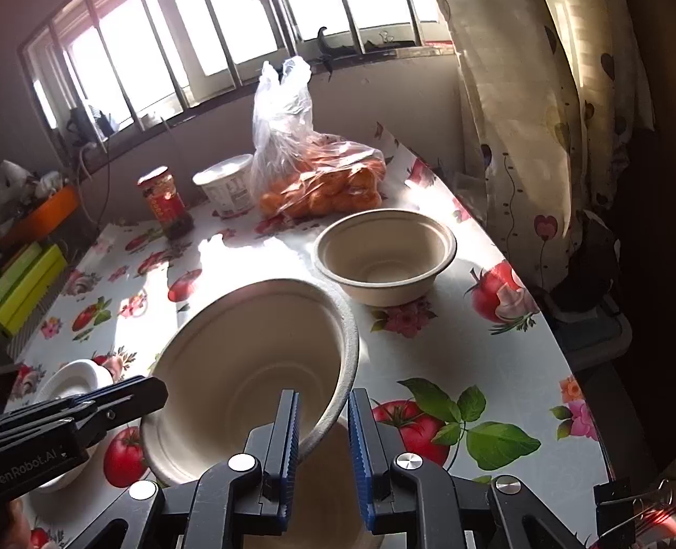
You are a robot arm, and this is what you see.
Relative to the camera, the surface at (537, 155) sits at a depth of 41 cm.
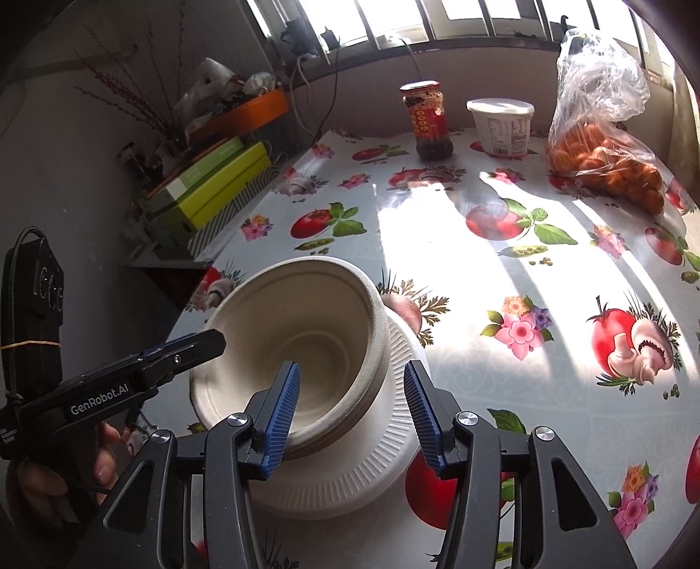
Relative to the camera, the surface at (174, 367) sits at a depth of 13 cm.
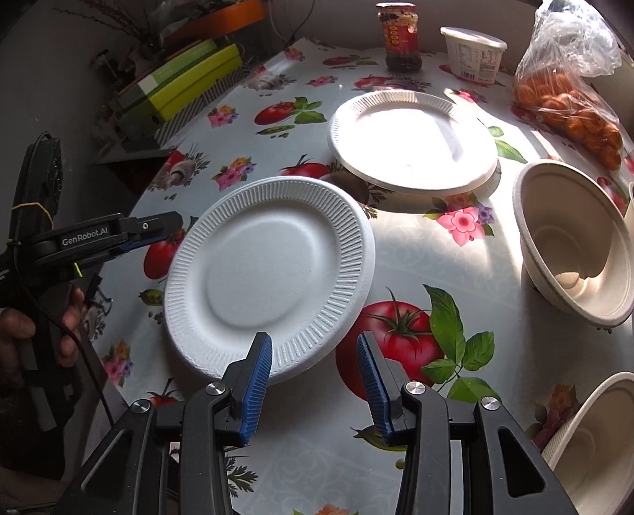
Relative to the camera, the surface at (149, 118) sits at a depth of 41 cm.
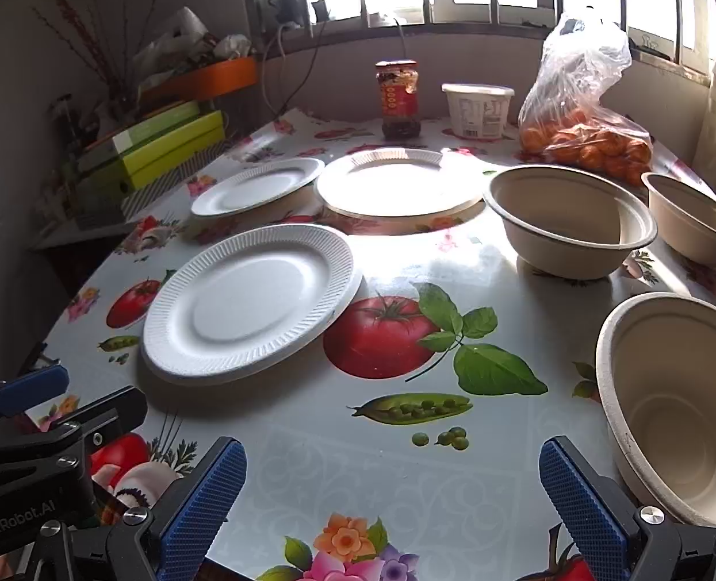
Relative to the camera, the surface at (106, 476) sits at a depth of 15 cm.
